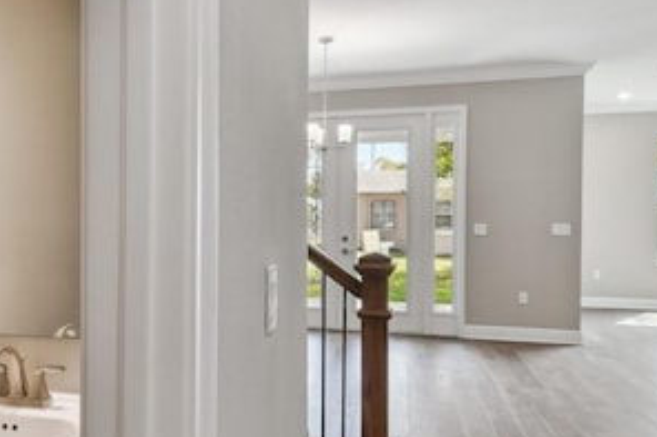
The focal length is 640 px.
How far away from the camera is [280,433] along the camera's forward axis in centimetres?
114

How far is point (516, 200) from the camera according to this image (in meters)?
6.62

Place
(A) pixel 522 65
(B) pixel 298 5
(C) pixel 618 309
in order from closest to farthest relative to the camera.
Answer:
(B) pixel 298 5 < (A) pixel 522 65 < (C) pixel 618 309

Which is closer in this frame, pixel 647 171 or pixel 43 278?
pixel 43 278

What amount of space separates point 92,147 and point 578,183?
6405mm

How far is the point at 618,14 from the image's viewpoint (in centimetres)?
482

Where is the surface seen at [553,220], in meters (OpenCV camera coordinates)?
(2.01, 0.01, 6.57)

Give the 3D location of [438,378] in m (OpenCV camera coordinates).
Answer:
(0.76, 1.18, 5.10)

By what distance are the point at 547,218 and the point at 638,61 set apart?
1580 millimetres

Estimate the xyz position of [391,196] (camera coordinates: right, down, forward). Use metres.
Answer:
(0.57, -0.23, 6.70)

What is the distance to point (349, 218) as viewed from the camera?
6.69 m

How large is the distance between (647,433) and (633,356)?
2.21m

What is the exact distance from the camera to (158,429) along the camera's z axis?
61cm

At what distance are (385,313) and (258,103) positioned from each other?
1676mm

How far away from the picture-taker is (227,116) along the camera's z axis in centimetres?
73

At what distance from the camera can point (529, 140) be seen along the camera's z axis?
6592 millimetres

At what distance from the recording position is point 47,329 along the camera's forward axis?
1498 mm

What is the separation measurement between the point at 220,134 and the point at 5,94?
3.63ft

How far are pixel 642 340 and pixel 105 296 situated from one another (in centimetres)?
713

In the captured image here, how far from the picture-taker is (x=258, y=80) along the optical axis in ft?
2.98

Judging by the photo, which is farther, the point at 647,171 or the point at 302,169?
the point at 647,171

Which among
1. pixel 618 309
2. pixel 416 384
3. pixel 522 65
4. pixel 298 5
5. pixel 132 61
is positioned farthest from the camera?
pixel 618 309
